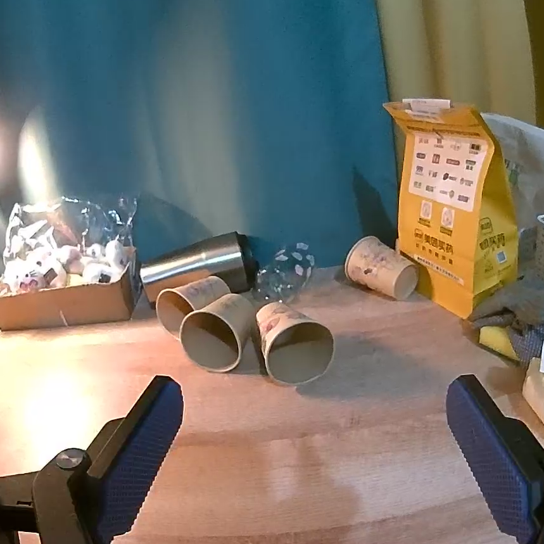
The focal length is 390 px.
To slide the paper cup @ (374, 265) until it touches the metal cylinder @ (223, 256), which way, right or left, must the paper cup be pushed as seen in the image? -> Left
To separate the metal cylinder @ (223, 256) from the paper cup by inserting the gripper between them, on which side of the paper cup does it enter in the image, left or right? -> Left
